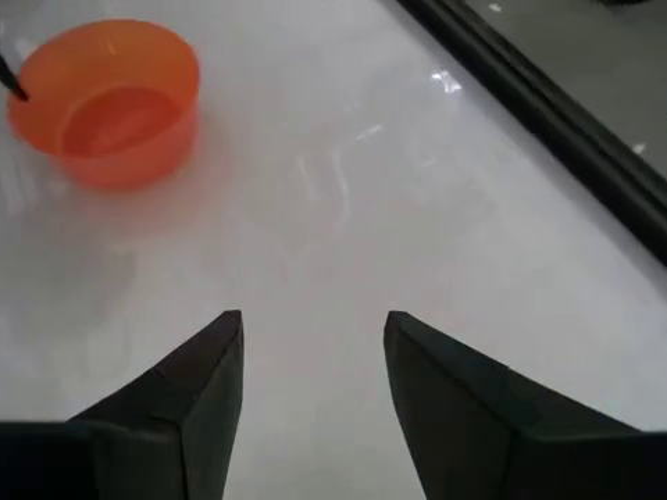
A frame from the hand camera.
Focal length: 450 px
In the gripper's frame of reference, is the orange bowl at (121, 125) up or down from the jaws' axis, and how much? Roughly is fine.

It's 3 centimetres up.

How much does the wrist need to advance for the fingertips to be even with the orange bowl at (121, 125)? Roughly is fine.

24 centimetres along the approach axis.

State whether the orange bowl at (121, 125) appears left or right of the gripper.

Should be left.

